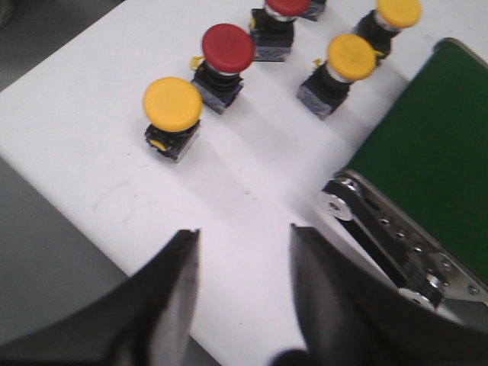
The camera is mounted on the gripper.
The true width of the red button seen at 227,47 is 0.04 m.
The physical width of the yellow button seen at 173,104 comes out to 0.04 m.
